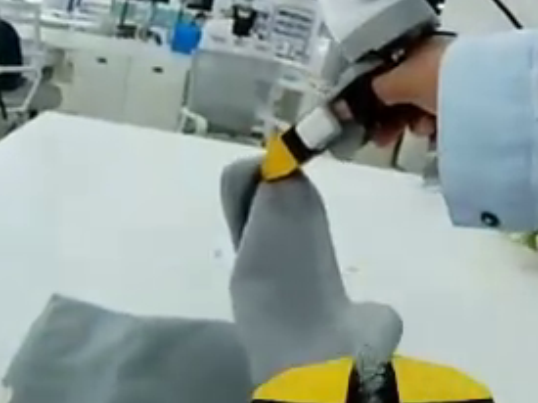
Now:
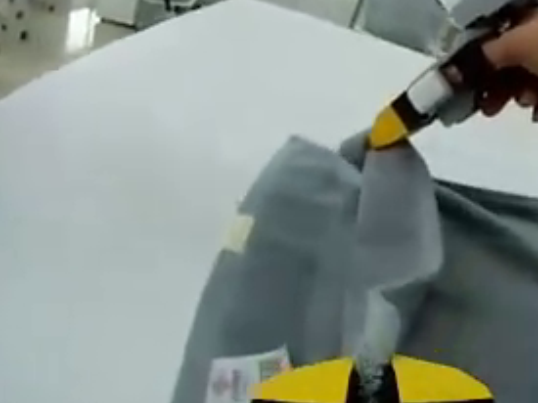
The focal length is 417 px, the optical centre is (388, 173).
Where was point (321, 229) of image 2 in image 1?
[64, 395]
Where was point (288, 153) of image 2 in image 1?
[45, 315]
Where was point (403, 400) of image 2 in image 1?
on the gripper
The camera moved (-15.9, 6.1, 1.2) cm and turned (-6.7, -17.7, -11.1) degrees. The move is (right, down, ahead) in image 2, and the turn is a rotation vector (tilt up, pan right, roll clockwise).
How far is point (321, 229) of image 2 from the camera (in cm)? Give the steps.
In image 1: (64, 395)
Lens distortion: too large to triangulate
Estimated depth ≈ 30.2 cm
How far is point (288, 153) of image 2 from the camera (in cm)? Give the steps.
In image 1: (45, 315)
Lens distortion: too large to triangulate
Estimated depth ≈ 38.3 cm
